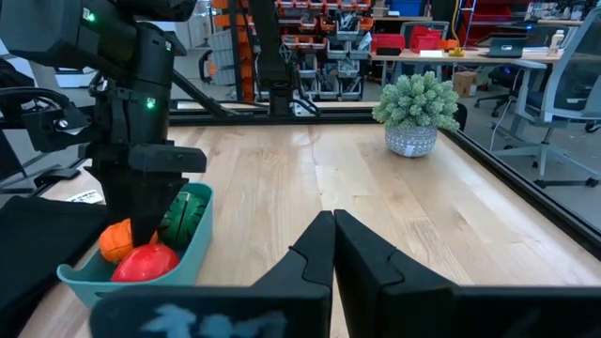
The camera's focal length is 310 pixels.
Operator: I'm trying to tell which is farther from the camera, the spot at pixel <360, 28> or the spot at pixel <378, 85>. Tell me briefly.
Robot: The spot at pixel <378, 85>.
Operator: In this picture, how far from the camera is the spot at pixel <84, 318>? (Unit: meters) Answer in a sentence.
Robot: I'd say 0.27 m.
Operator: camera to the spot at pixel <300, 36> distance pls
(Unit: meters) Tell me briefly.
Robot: About 2.10 m from the camera.
